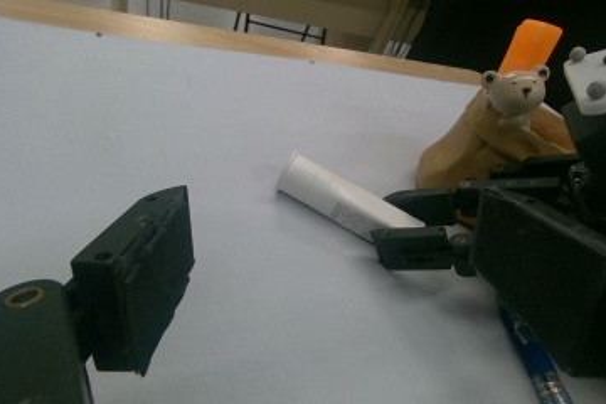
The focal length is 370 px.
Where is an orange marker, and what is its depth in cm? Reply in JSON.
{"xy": [536, 37], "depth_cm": 22.2}
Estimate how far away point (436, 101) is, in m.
0.42
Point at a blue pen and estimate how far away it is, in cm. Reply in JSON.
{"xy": [539, 364], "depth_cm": 18.2}
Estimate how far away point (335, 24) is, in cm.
166.3
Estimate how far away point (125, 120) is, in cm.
23.1
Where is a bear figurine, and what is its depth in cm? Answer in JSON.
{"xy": [515, 88], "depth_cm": 20.1}
